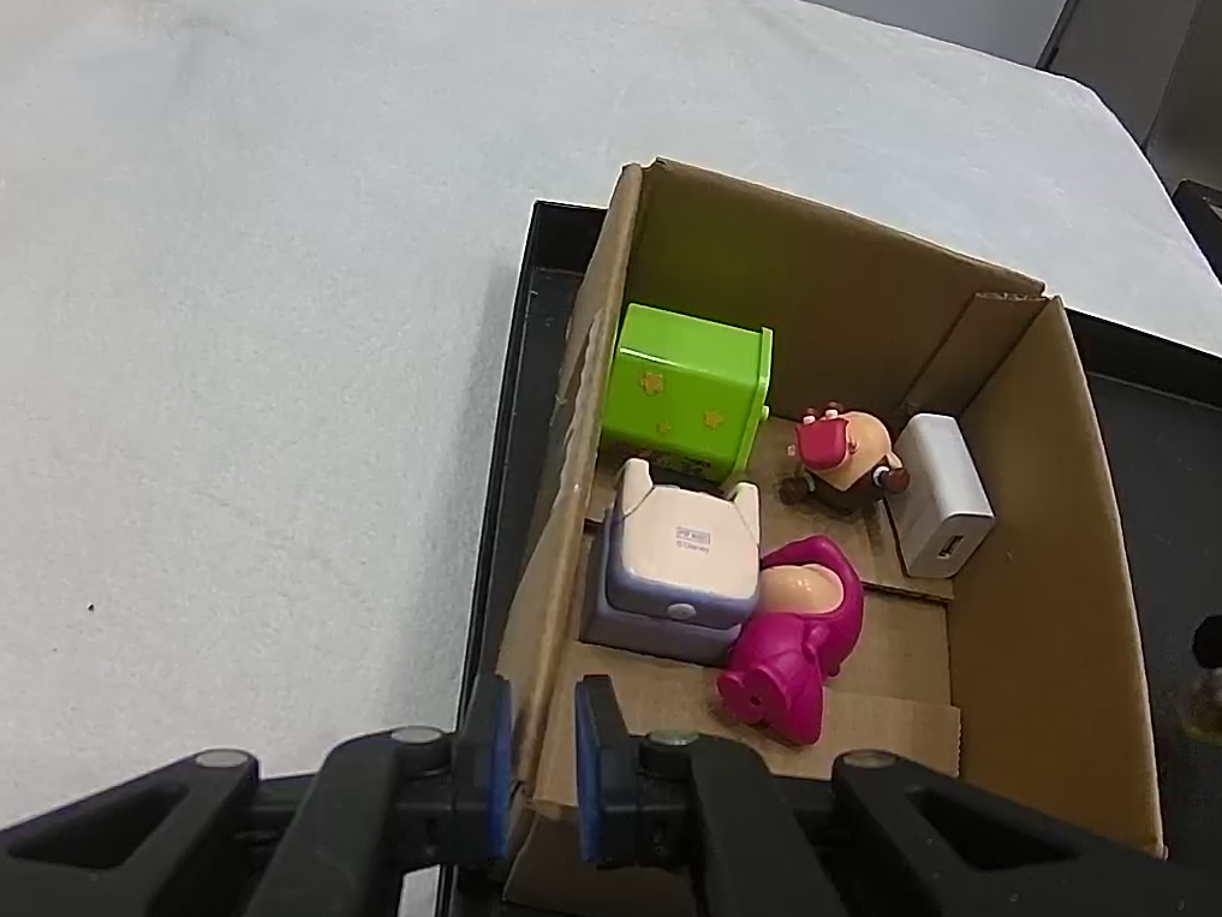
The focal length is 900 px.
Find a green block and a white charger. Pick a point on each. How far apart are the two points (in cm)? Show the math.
Green block: at (685, 382), depth: about 26.8 cm
White charger: at (946, 512), depth: about 26.5 cm
Difference in the image plane: about 9.3 cm
Depth difference = 26.8 - 26.5 = 0.3 cm
Total distance = sqrt(difference in the image plane^2 + depth difference^2) = sqrt(9.3^2 + 0.3^2) = 9.3 cm
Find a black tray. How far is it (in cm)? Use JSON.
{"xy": [1205, 432], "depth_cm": 37.8}
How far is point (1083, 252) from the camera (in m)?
0.462
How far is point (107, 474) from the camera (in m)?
0.283
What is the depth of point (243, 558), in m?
0.272
